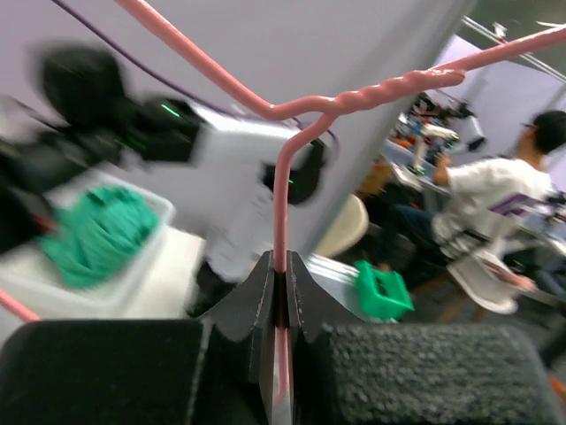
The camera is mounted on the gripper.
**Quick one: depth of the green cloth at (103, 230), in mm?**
672 mm or so.

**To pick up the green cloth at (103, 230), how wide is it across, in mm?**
Just about 211 mm.

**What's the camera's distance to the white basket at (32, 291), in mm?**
540 mm or so.

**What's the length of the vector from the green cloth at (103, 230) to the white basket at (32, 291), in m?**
Looks like 0.166 m.

